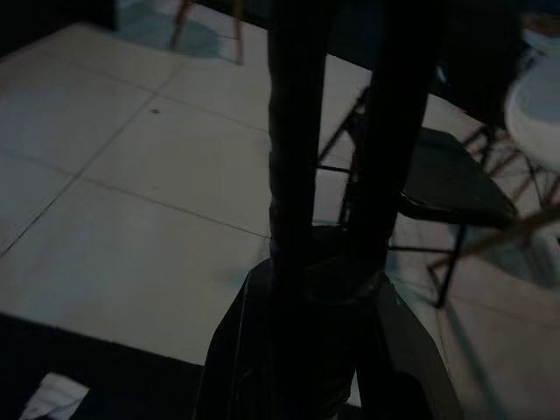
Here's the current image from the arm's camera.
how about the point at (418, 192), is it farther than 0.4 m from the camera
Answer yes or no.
Yes

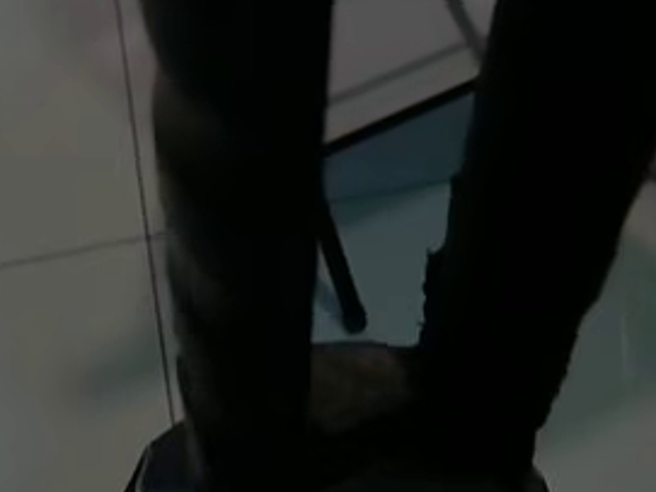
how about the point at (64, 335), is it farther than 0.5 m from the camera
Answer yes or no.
Yes

